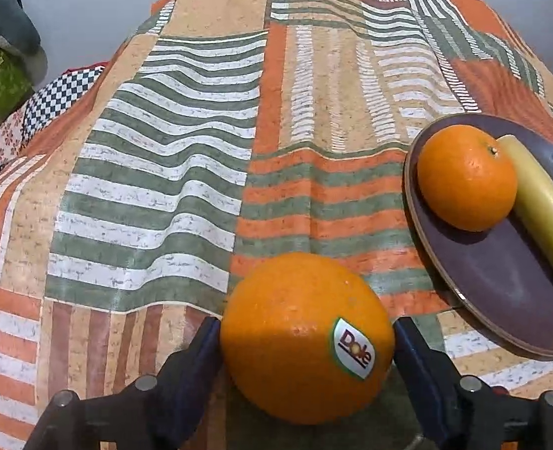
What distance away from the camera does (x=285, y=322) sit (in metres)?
0.087

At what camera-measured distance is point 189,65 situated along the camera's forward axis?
0.254 metres

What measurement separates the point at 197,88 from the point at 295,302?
22.5cm

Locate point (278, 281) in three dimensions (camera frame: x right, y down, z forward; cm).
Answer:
(0.0, 1.8, 9.8)

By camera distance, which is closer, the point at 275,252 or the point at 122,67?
the point at 275,252

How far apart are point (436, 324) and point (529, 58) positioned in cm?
52.0

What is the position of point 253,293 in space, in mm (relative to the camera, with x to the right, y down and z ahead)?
(-8, 22, 98)

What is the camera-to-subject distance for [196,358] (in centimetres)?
8.7

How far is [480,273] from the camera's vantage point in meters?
0.140

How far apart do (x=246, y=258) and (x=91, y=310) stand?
0.092 meters

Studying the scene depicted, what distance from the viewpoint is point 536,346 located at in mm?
105

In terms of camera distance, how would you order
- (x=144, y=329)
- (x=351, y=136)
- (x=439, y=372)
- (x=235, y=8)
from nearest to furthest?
(x=439, y=372) → (x=144, y=329) → (x=351, y=136) → (x=235, y=8)

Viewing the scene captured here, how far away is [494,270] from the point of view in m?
0.142

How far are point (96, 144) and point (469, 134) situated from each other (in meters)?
0.224

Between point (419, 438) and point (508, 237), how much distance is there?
0.134m

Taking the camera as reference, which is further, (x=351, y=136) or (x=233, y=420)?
(x=351, y=136)

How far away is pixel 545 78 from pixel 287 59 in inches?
16.62

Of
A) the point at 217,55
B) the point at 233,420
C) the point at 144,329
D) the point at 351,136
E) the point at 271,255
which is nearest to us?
the point at 233,420

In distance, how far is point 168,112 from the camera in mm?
219

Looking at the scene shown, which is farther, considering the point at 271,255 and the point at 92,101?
the point at 92,101

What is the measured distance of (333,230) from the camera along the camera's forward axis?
16.7 centimetres

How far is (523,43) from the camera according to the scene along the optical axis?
359 millimetres

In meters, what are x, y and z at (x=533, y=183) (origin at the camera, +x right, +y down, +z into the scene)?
(0.157, -0.029, 0.139)
